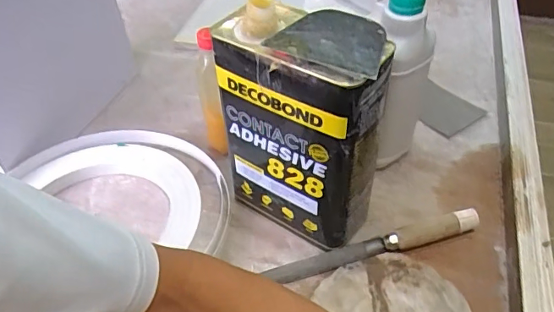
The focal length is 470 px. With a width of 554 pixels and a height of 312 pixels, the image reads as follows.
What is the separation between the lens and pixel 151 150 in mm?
679

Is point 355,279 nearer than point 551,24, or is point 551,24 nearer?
point 355,279

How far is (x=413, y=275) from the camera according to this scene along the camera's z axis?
1.731 feet

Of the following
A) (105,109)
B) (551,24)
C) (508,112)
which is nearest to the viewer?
(508,112)

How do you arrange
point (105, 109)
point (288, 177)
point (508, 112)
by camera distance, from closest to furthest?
point (288, 177), point (508, 112), point (105, 109)

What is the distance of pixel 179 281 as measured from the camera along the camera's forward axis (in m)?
0.329

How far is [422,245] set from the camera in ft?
1.838

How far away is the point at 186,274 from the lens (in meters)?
0.336

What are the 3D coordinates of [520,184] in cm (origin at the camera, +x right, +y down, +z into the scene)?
(30.6, 3.6, 57.7)

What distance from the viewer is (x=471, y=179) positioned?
2.096 ft

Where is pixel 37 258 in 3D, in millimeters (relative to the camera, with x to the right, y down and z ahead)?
(-126, 54, 255)

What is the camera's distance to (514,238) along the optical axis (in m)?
0.536

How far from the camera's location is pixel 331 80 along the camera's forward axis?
0.407 metres

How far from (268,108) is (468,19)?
0.729 meters

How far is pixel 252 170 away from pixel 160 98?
318mm

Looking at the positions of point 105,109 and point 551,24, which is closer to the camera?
point 105,109

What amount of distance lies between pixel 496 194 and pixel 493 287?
0.148 metres

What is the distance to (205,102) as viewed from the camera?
0.659 metres

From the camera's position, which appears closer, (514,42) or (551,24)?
(514,42)

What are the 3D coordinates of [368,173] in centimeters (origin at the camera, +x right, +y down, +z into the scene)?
(10.1, 2.0, 51.7)

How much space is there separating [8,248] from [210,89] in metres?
0.420

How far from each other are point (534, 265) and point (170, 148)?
49.3 centimetres

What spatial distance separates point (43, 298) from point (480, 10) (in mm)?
1029
